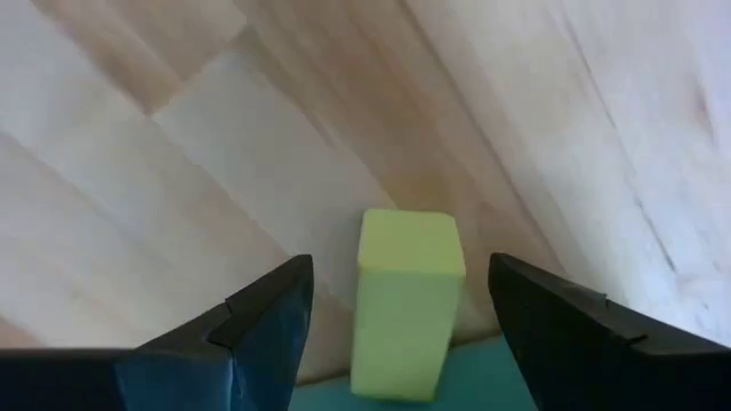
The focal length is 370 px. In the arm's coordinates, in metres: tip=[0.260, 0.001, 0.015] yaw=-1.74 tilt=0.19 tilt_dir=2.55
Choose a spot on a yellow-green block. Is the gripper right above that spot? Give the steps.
Yellow-green block: at (409, 299)
Where the gripper would land: (405, 269)
Gap right in the image ≈ 0.001 m
Gap up in the image ≈ 0.000 m
Image right, in the arm's axes = (cos(yaw), sin(yaw)) = (cos(-1.74), sin(-1.74)) = (-0.168, -0.986)
Image up, in the arm's axes = (-sin(yaw), cos(yaw)) = (0.986, -0.168)
Move = gap right · image right + gap up · image up = 0.001 · (-0.168, -0.986) + 0.000 · (0.986, -0.168) = (0.000, -0.001) m
New position = tip + move = (0.260, 0.001) + (0.000, -0.001) = (0.260, 0.000) m
Distance to move = √(0.000² + (-0.001)²) = 0.001 m
Lined up (within 0.02 m)? 0.001 < 0.02, so yes
